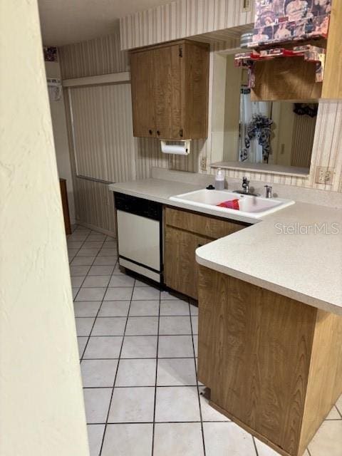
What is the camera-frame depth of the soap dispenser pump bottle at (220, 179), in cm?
285.9
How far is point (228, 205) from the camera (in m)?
2.652
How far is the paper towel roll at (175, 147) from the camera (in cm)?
301.6
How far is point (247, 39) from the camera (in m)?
1.910
